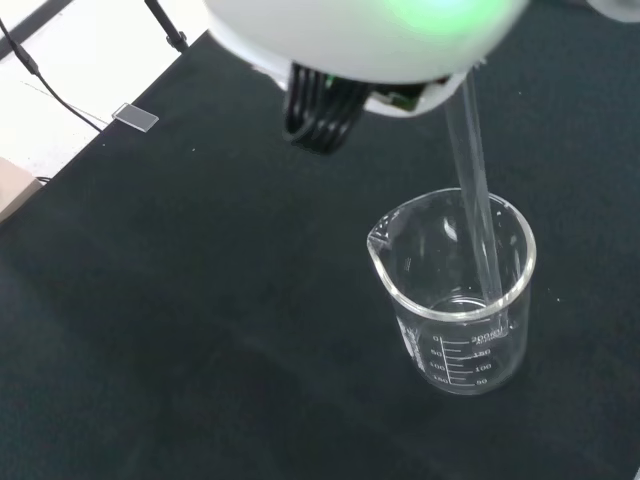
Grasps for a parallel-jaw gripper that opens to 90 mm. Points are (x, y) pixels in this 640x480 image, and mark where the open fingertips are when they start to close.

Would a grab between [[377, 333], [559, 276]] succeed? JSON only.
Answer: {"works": true}

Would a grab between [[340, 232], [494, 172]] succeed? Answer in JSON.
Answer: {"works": false, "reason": "misses"}

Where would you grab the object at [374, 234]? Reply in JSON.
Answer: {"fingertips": [[360, 288], [550, 267]]}

